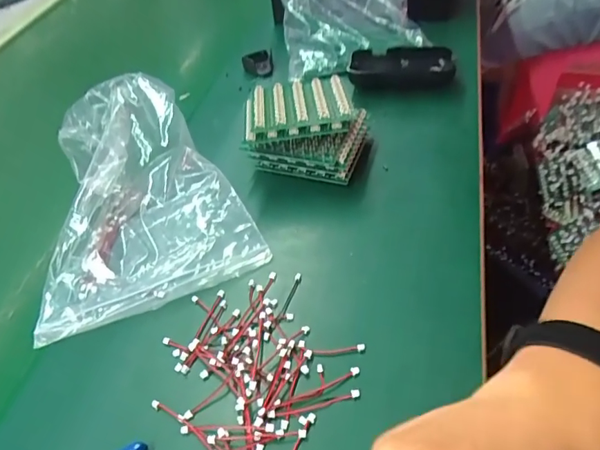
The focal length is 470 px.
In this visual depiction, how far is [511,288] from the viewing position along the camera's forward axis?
2.490 ft

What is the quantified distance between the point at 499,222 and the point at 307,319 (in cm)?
61.7

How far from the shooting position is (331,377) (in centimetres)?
30.0

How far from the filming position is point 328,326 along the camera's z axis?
0.326 meters

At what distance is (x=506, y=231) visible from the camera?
0.828 meters

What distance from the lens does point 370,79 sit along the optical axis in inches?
19.87

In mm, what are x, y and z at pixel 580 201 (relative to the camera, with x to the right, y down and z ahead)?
(480, -40, 803)

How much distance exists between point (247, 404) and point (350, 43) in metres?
0.430

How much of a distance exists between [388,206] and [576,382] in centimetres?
22.0

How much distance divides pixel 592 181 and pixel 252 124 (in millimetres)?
656

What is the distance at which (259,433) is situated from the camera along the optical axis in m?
0.280

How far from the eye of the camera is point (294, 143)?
0.404 meters

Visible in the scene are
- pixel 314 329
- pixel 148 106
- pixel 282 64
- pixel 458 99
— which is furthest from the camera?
pixel 282 64

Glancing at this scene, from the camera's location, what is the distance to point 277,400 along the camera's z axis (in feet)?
0.963

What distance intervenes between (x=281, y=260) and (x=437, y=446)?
0.219 m

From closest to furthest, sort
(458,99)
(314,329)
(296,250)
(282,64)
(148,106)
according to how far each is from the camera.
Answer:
(314,329) < (296,250) < (148,106) < (458,99) < (282,64)

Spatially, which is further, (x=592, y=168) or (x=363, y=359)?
(x=592, y=168)

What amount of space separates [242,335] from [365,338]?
0.278ft

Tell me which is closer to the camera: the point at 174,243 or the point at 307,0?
the point at 174,243

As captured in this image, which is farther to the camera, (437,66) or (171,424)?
(437,66)

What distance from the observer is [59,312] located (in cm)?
34.9

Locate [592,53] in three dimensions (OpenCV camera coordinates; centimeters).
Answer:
(70.3, -41.3, 113.1)

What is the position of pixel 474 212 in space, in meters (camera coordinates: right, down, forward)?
(0.149, -0.010, 0.402)
